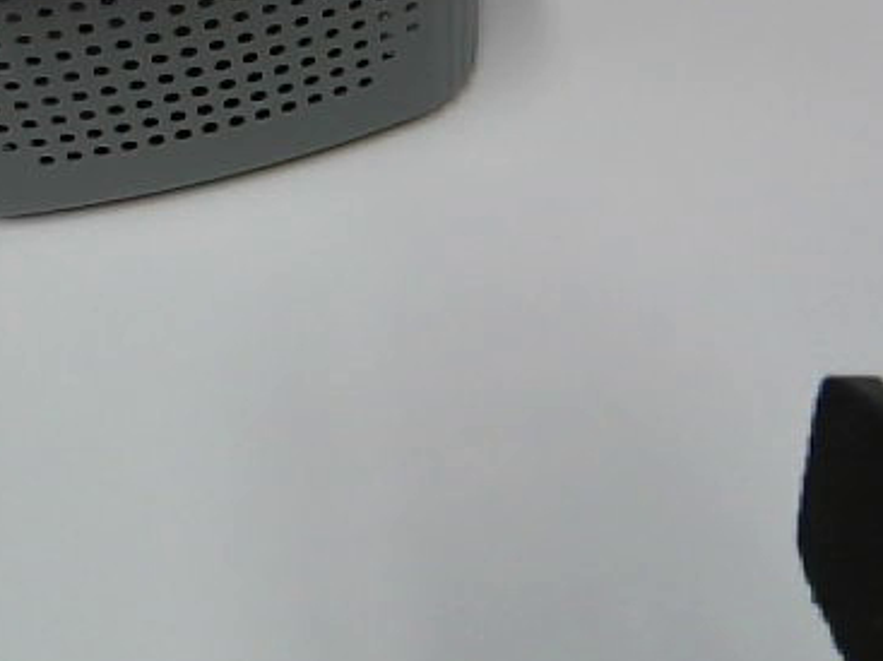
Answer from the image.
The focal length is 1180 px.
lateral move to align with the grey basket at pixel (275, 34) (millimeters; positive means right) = -27
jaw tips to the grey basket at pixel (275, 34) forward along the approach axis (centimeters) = 30.7
